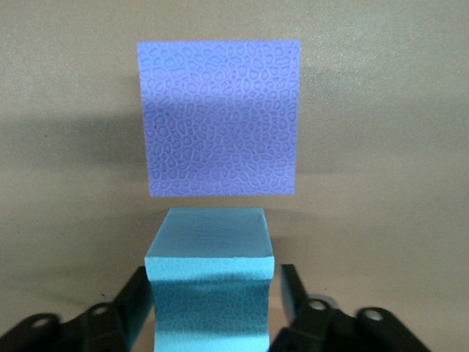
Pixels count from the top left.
In this wrist-cam shot, should you move up or down to point straight at the purple block near (x=220, y=118)?
Answer: up
